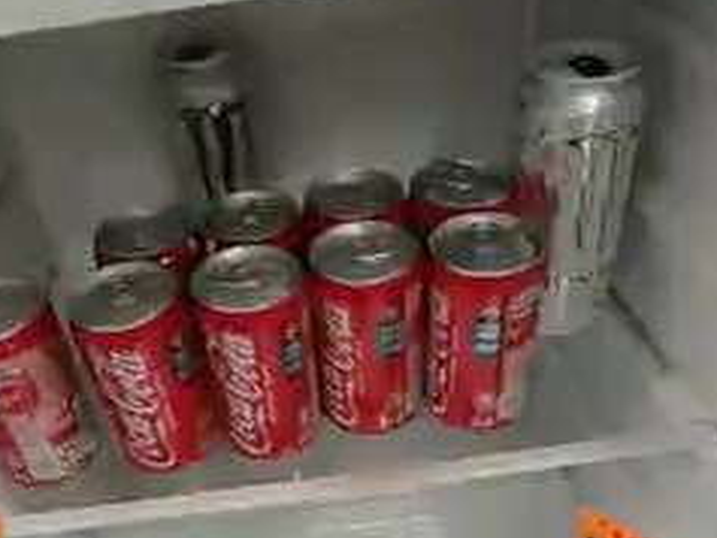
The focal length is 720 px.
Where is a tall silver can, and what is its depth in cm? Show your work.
Pixel: (579, 179)
Edge pixels: (582, 40), (582, 327)
Size in the image = 327 − 40 = 287 px
Real size ≈ 15.6 cm
Depth = focal length × real size ÷ size in the image = 720 × 15.6 ÷ 287 = 39.1 cm
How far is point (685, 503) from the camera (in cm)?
41.3
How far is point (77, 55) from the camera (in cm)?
48.9
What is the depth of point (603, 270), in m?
0.406
